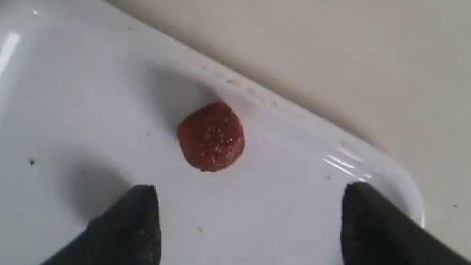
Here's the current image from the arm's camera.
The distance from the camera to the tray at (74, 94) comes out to 18.9 cm.
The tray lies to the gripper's left.
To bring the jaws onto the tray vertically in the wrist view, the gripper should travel 0.6 cm up.
